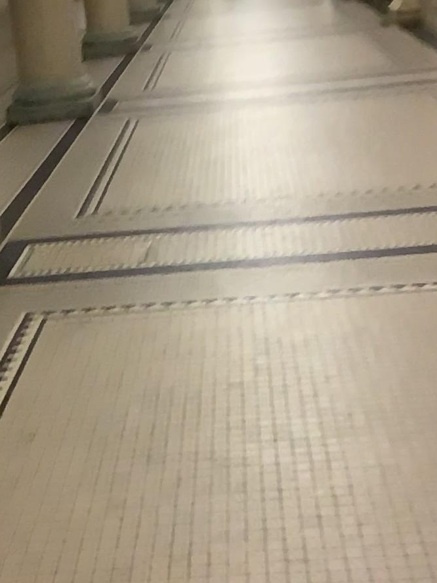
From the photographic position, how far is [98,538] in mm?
2535

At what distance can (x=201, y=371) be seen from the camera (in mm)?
3416

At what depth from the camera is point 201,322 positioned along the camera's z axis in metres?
3.83

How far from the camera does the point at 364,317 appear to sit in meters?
3.75

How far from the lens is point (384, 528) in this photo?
2.48 m

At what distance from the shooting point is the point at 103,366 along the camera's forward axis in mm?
3501

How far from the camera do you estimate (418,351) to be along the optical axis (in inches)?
135

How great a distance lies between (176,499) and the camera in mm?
2682

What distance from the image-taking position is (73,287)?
4.29 m
